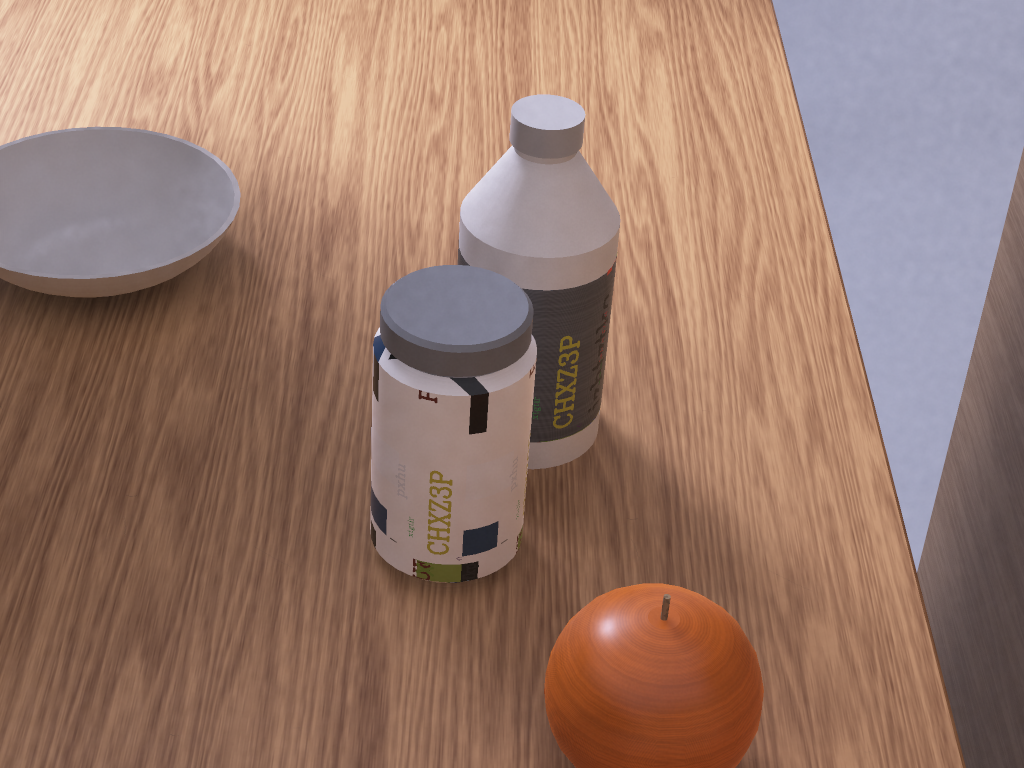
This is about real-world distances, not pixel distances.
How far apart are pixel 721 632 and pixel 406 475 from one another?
14.6 cm

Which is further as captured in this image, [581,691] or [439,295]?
[439,295]

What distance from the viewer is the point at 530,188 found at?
753 mm

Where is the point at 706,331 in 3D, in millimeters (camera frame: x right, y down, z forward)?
(95, -26, 913)

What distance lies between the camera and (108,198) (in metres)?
0.97

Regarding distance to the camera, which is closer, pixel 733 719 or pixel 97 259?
pixel 733 719

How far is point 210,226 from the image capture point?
0.94 metres

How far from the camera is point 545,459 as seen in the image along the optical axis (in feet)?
2.68

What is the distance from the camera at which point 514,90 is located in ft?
3.62

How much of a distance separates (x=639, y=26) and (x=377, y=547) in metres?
0.53

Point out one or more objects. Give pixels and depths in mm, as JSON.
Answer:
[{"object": "jar", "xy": [451, 422], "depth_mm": 701}, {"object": "bowl", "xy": [108, 209], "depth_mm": 964}]

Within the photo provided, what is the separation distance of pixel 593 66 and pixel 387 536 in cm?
47.4

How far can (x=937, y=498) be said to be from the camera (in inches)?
65.70

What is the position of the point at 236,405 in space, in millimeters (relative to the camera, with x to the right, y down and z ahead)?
(-125, 10, 844)

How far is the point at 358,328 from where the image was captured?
0.90 metres

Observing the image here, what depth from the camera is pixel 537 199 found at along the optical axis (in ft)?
2.47

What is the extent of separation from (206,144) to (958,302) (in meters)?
1.64

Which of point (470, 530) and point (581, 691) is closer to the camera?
point (581, 691)
